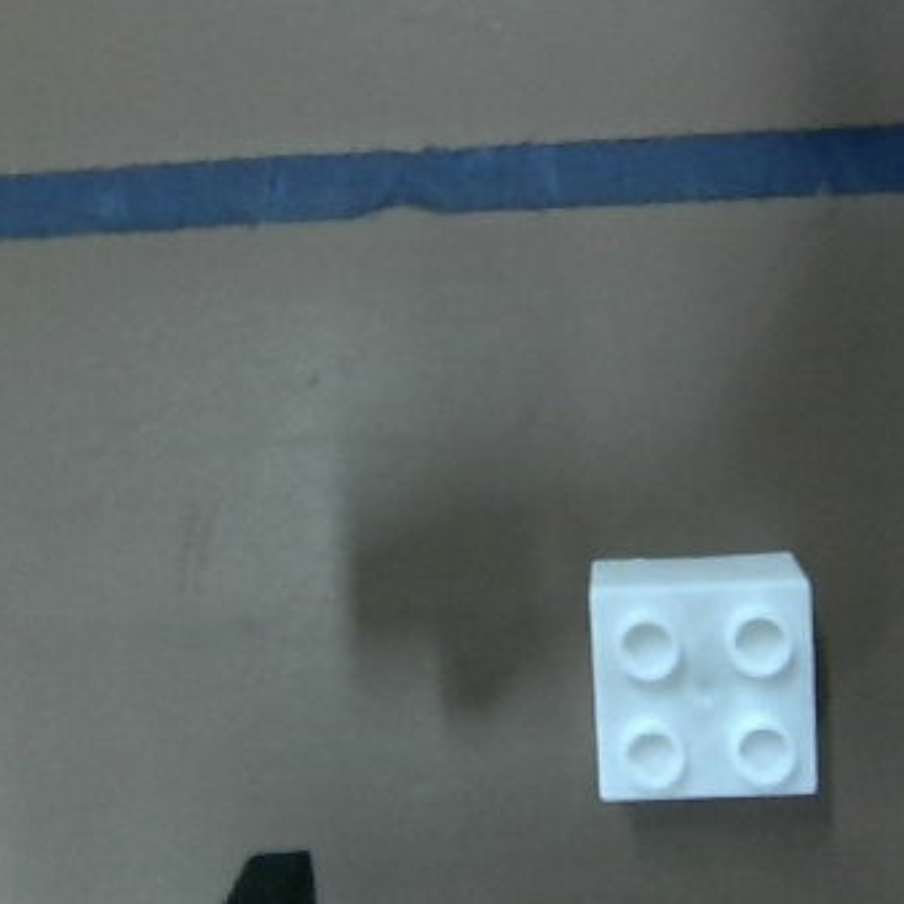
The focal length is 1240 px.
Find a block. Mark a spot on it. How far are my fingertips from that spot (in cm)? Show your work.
Where the fingertips would meet: pixel (688, 867), depth ≈ 16.0 cm
Block: pixel (702, 643), depth ≈ 18.0 cm
Forward = object depth - fingertip depth = 18.0 - 16.0 = 2.0 cm
Right of the fingertips ≈ 0.3 cm
Down from the fingertips ≈ -2.5 cm
Distance = √(forward² + right² + down²) = √(2.0² + 0.3² + (-2.5)²) = 3.2 cm
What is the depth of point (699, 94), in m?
0.19
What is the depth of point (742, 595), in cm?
17.9
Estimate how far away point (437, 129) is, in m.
0.19
